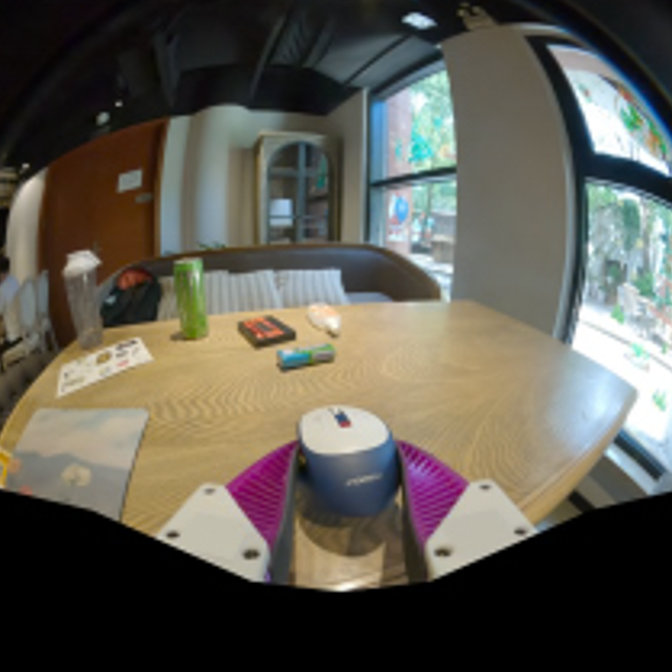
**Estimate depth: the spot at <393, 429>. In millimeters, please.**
roughly 282 millimeters

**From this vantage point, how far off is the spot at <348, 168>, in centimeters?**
roughly 239.7 centimeters

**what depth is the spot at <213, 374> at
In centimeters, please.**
roughly 37.7 centimeters

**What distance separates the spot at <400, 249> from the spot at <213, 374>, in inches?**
roughly 82.0 inches

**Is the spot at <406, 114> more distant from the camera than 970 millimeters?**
yes

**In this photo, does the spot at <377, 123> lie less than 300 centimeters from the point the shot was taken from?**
yes

